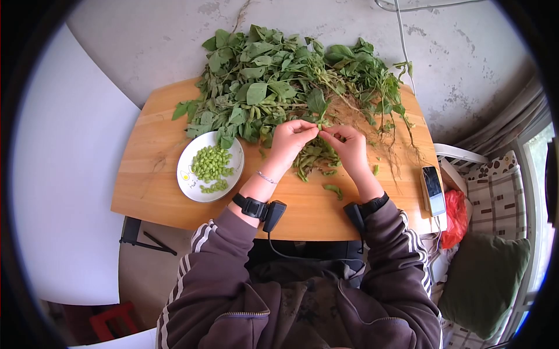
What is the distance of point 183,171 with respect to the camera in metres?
0.440

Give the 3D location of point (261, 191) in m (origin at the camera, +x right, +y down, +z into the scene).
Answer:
(-0.051, 0.018, 0.360)

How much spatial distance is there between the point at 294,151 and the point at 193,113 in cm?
40.8

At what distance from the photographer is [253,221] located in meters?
0.359

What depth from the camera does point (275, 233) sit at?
0.414m

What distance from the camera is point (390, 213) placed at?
0.332m

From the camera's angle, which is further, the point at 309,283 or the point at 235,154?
the point at 235,154

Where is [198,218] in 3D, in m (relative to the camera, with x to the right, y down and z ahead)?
(-0.233, 0.093, 0.424)

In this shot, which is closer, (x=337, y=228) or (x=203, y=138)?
(x=337, y=228)

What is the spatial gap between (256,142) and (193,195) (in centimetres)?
22.0

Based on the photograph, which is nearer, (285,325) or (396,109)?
(285,325)

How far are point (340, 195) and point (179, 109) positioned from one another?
611mm

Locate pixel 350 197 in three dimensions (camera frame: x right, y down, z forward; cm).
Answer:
(15.7, 3.6, 42.4)

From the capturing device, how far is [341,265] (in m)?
0.508

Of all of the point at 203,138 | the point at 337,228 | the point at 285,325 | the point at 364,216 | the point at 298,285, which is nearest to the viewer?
the point at 285,325

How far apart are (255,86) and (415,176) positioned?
52.1cm

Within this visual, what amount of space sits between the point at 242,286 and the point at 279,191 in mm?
245

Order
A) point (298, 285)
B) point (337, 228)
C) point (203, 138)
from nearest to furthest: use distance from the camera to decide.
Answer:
point (298, 285)
point (337, 228)
point (203, 138)

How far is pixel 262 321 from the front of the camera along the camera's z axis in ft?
0.558

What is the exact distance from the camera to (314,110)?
0.454 metres

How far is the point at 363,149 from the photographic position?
34.5 cm

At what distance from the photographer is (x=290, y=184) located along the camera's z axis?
1.463 ft

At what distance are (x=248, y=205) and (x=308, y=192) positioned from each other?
158mm
